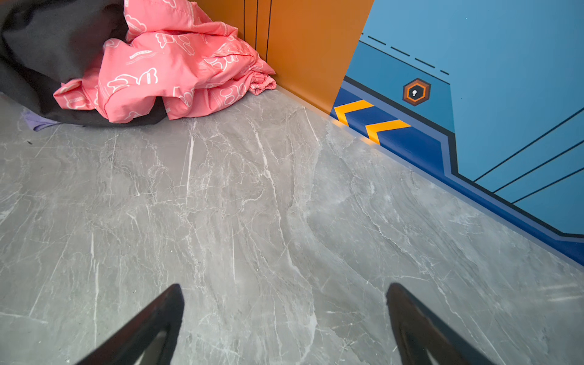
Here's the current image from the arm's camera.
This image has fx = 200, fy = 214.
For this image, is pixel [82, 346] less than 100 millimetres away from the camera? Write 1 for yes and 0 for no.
0
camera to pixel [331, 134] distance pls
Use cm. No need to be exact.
Looks like 44 centimetres.
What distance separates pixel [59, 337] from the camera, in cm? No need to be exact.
Estimated at 21 centimetres.
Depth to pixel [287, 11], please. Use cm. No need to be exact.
42 centimetres or so.
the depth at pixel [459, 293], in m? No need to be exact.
The camera is 0.30 metres from pixel [459, 293].
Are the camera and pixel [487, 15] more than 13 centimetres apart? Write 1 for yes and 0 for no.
1
